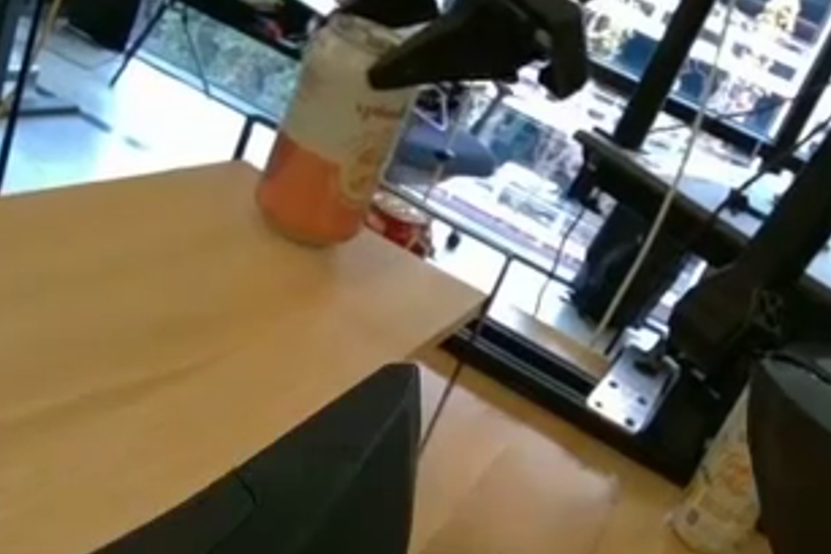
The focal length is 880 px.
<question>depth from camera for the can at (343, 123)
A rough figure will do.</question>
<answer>47 centimeters.</answer>
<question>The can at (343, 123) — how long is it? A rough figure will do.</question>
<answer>13 centimeters.</answer>
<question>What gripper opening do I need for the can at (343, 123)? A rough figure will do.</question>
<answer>6 centimeters.</answer>
